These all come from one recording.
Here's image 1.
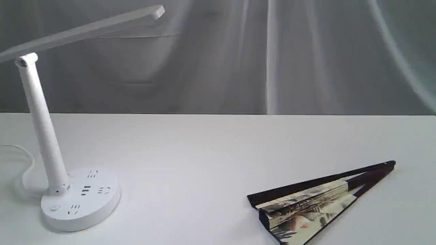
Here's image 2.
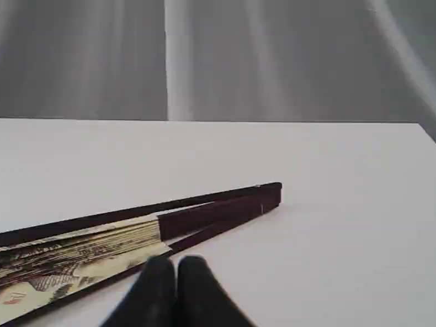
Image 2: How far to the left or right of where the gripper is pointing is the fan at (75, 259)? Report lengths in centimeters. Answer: Left 8.4 cm.
